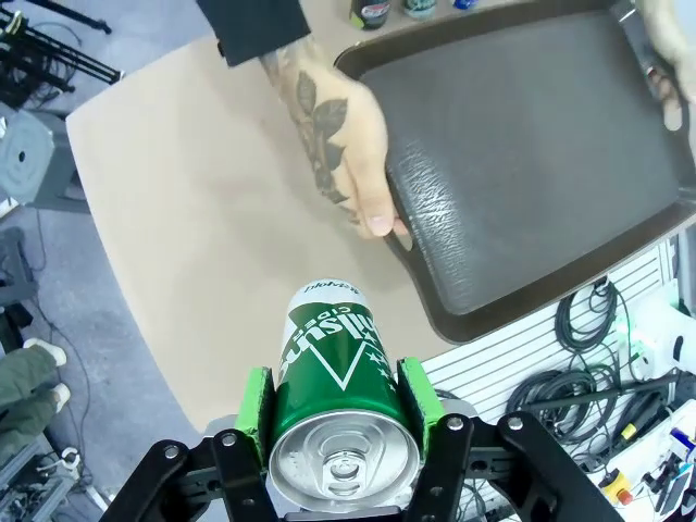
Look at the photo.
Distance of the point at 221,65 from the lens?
51 cm

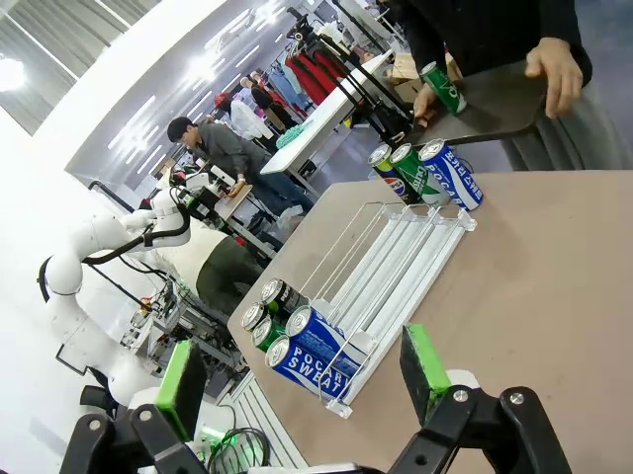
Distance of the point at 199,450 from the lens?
88 cm

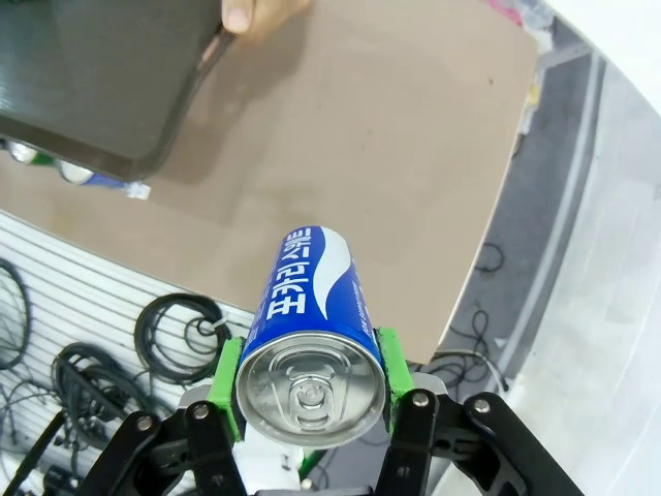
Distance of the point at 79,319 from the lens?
60 cm

